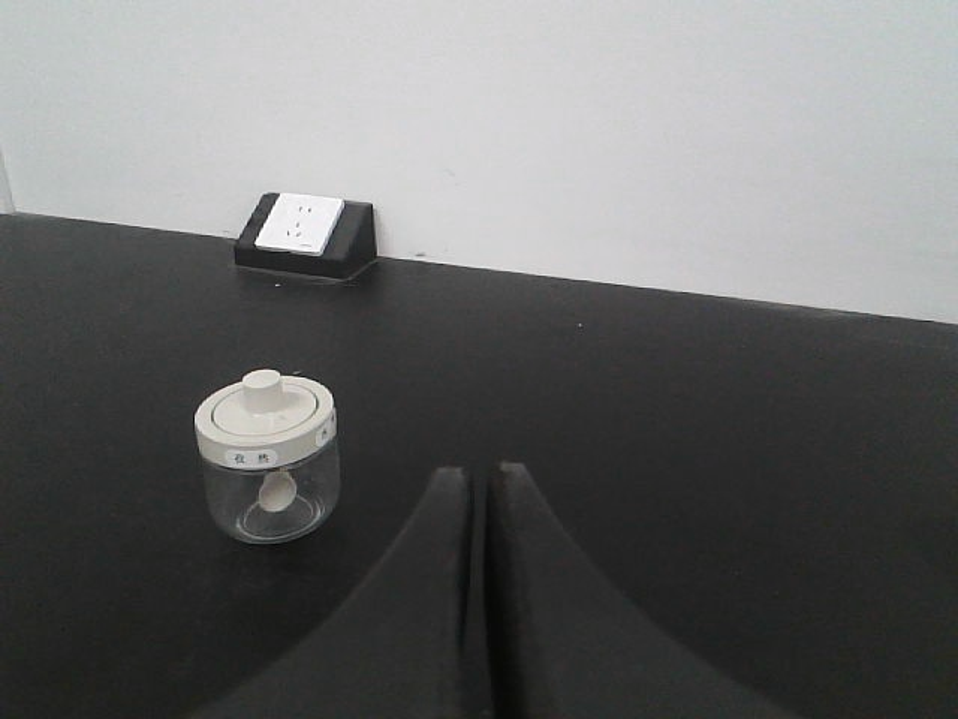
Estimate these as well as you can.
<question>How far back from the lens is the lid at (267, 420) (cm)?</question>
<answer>43 centimeters</answer>
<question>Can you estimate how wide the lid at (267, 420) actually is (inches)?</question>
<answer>3 inches</answer>
